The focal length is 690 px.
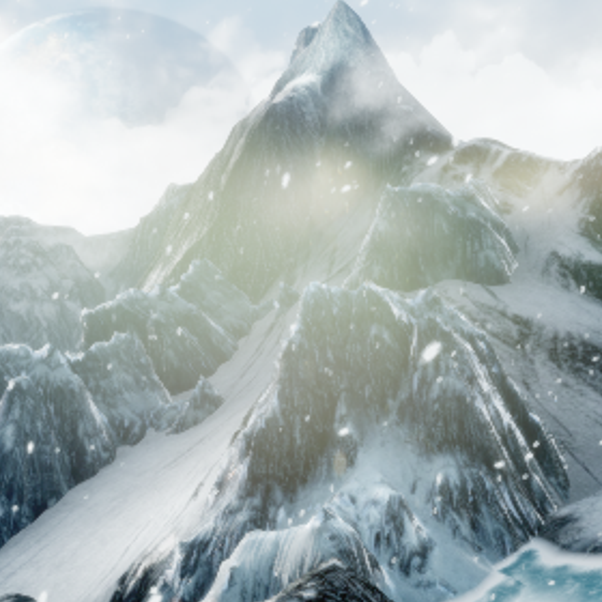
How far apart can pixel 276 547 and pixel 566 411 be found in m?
8.79

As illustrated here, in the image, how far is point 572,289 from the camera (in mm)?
21374

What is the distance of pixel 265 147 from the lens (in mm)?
43233

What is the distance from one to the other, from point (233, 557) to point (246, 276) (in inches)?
1035

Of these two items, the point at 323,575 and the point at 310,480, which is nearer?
the point at 323,575

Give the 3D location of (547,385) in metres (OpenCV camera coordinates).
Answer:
(6.47, 2.22, 17.69)

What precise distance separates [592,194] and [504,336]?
9.38 metres

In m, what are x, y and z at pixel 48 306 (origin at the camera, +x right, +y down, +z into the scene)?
(-23.00, -0.11, 71.47)

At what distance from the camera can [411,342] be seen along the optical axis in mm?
16521

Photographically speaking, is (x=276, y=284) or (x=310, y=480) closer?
(x=310, y=480)

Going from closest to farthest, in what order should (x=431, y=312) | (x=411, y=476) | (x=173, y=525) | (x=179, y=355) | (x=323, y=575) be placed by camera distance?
1. (x=323, y=575)
2. (x=411, y=476)
3. (x=173, y=525)
4. (x=431, y=312)
5. (x=179, y=355)

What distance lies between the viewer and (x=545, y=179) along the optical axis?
98.2 ft

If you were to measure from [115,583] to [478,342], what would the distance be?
9.08 m

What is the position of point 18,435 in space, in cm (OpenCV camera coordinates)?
(-811, 376, 2344)

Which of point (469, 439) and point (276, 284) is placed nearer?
point (469, 439)

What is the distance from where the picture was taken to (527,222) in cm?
2660

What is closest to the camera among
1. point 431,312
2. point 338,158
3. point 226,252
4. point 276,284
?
point 431,312

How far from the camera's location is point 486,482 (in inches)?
512

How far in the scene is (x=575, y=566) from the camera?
10463mm

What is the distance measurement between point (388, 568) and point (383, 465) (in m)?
2.86

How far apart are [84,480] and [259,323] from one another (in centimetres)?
1180

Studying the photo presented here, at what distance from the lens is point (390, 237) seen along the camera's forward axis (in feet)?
78.4

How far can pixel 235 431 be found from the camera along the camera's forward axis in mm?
20158
